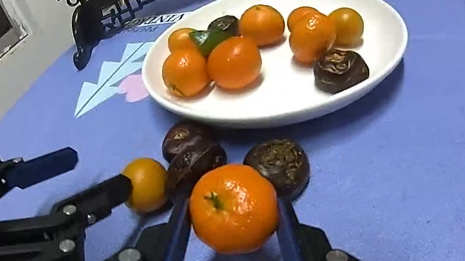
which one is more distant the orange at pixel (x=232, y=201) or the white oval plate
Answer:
the white oval plate
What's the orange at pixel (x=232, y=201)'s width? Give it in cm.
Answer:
3.5 cm
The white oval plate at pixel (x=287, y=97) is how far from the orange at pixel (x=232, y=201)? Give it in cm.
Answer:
13.5 cm
